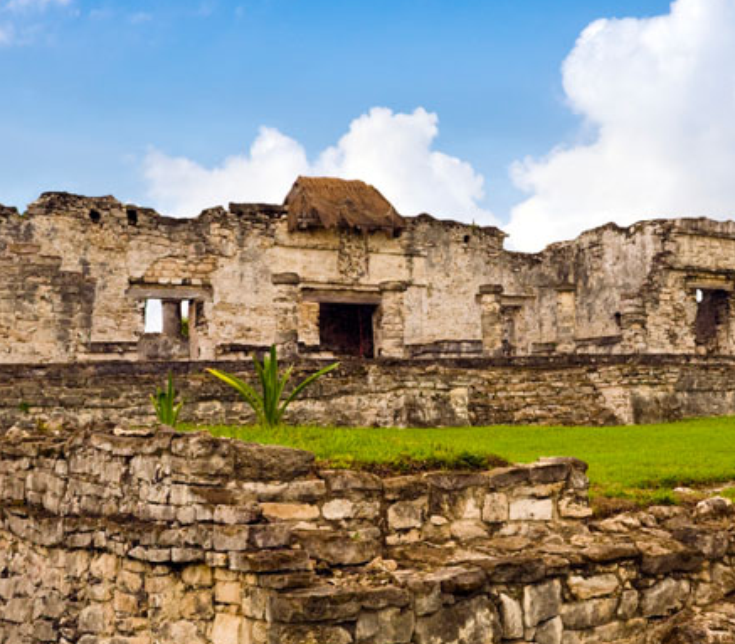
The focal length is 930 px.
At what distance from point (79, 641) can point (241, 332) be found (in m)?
16.3

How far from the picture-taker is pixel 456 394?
15.4m

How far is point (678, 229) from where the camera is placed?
24.2 meters

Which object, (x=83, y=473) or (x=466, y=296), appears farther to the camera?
(x=466, y=296)

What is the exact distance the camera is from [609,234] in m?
25.7

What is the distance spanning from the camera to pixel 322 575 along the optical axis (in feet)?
15.4

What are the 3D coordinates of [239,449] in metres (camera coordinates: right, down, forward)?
(-0.69, 0.69, 4.99)

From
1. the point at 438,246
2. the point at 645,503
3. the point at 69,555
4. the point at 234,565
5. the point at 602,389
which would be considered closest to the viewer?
the point at 234,565

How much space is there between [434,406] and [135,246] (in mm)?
9043

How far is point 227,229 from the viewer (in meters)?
21.7

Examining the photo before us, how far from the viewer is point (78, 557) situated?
18.8ft

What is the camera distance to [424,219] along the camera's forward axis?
24.3 metres

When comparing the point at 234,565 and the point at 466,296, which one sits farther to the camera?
the point at 466,296

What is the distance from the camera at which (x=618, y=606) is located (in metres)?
5.40

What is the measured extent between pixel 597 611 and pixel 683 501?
2.08 metres

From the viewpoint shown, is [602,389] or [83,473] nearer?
[83,473]

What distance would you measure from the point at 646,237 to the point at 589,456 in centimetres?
1558

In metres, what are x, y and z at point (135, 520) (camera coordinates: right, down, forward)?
(-1.34, 1.14, 5.33)

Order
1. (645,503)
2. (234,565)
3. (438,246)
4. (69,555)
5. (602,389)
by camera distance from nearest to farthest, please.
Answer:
(234,565) < (69,555) < (645,503) < (602,389) < (438,246)

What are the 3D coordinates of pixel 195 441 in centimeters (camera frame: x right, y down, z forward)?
(-92, 64, 497)

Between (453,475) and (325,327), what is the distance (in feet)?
73.7

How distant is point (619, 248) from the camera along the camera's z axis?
25.5 m

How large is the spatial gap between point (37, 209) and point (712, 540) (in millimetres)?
16980
